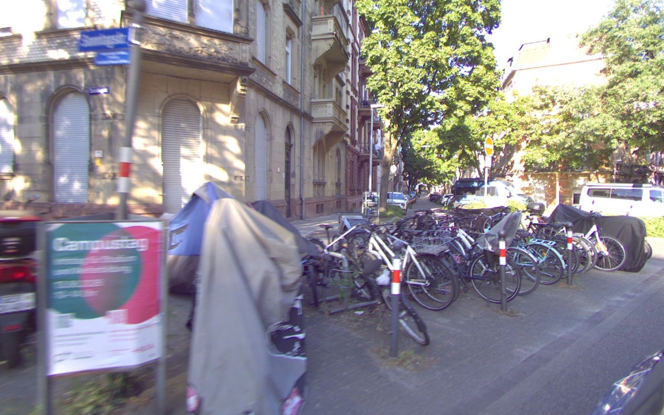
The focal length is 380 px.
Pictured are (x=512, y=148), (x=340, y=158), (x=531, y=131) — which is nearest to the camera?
(x=340, y=158)

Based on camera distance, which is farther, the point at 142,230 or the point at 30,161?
the point at 30,161

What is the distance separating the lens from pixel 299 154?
16402mm

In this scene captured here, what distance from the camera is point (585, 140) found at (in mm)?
31370

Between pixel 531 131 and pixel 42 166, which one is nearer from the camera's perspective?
pixel 42 166

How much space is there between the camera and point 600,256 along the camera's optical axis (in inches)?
288

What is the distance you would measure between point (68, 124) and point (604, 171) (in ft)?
141

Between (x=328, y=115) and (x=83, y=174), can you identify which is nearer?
(x=83, y=174)

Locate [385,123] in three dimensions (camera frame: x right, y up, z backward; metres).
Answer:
(2.83, 4.37, -20.45)

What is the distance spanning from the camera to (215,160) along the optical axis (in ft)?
35.8

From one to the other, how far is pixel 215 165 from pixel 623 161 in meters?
42.9

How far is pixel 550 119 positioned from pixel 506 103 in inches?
168

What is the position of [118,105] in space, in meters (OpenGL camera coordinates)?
(-5.46, 2.52, -9.51)

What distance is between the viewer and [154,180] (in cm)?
1006

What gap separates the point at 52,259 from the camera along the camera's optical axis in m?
7.07

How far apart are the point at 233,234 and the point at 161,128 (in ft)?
24.6

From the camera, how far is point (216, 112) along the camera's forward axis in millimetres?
10822

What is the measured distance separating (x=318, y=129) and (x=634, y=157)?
4202cm

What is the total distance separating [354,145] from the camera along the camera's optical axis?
96.4 feet

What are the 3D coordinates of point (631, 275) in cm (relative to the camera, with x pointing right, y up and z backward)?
(563, -123, -743)

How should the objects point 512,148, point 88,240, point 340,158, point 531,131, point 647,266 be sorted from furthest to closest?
point 512,148 → point 531,131 → point 340,158 → point 647,266 → point 88,240

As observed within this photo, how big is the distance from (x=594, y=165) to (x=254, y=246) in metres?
41.7

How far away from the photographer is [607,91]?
24451 millimetres
